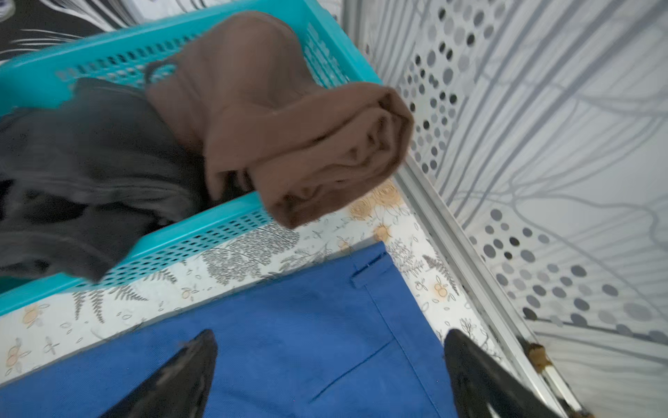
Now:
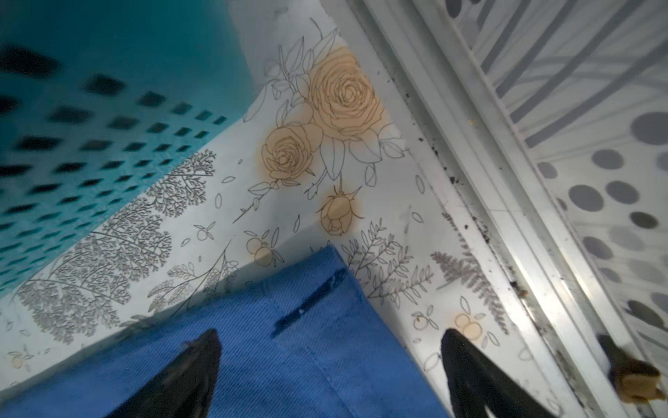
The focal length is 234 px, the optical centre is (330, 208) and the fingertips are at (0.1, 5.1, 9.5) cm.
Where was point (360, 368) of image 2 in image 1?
[392, 302]
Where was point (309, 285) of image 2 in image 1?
[371, 255]
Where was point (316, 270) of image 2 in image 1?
[375, 249]
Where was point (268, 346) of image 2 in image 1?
[346, 287]
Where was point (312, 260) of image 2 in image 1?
[373, 245]
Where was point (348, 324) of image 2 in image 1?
[388, 276]
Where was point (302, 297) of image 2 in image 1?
[368, 261]
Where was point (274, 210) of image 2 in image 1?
[352, 229]
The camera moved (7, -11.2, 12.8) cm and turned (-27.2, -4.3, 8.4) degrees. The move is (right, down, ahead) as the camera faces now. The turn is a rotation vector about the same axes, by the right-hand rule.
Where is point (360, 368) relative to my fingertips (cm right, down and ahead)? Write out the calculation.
In image 1: (392, 302)
Lens distortion: small
Corrected for the turn = (392, 302) rotated by (27.2, 4.3, -8.4) degrees = (412, 177)
Parallax in y = 177 - 368 = -191 px
Pixels from centre = 177 - 208 = -31 px
Depth = (focal length · move down - pixels from centre · move ahead) / parallax = (234 · (-11.2) - (-31) · 12.8) / (-191) = (-2620.8 - (-396.8)) / (-191) = -2224 / (-191) = 11.6 cm
Right of the camera ≈ 1.5 cm
Down from the camera ≈ 7.4 cm
Offset = (right, down, depth) - fingertips = (1.5, 7.4, 11.6) - (0.1, 5.1, 9.5) = (1.4, 2.3, 2.1) cm
Between the fingers? no
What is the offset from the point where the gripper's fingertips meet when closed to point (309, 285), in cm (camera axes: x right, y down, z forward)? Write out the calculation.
In image 1: (371, 255)
Lens distortion: small
Corrected for the turn = (371, 255) rotated by (27.2, 4.3, -8.4) degrees = (389, 133)
Parallax in y = 133 - 285 = -152 px
Pixels from centre = 133 - 208 = -75 px
Depth = (focal length · move down - pixels from centre · move ahead) / parallax = (234 · (-11.2) - (-75) · 12.8) / (-152) = (-2620.8 - (-960)) / (-152) = -1660.8 / (-152) = 10.9 cm
Right of the camera ≈ -0.9 cm
Down from the camera ≈ 3.3 cm
Offset = (right, down, depth) - fingertips = (-0.9, 3.3, 10.9) - (0.1, 5.1, 9.5) = (-1.0, -1.8, 1.4) cm
Between the fingers? no
